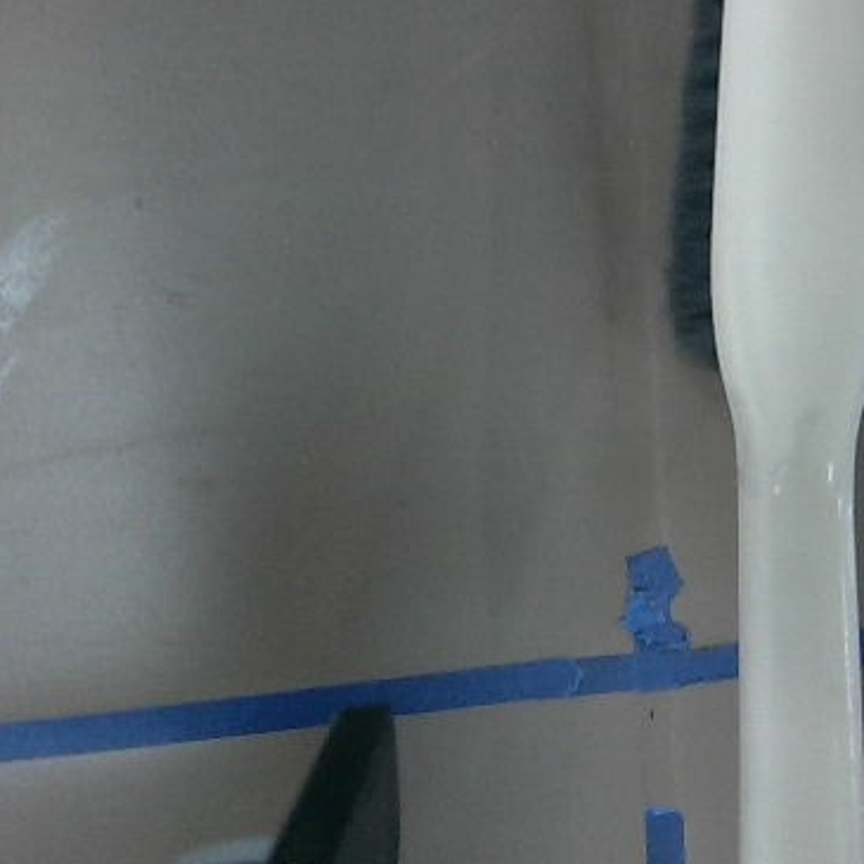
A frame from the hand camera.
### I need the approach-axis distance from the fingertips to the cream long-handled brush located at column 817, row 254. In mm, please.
Approximately 63 mm.

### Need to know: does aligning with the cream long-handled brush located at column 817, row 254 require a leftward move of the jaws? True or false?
False

